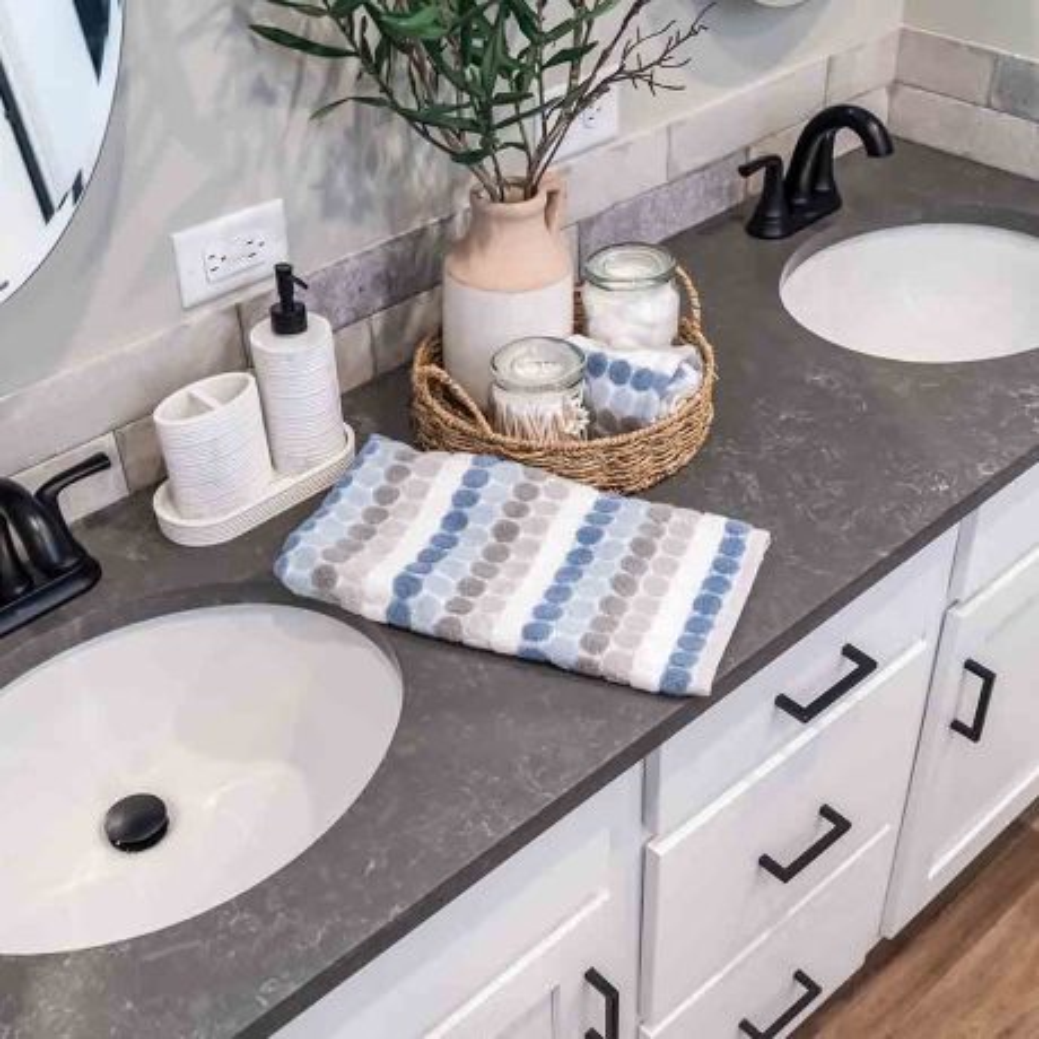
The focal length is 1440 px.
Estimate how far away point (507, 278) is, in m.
1.31
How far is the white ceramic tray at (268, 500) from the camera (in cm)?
128.8
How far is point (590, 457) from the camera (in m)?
1.29
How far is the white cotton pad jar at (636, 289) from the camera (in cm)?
136.0
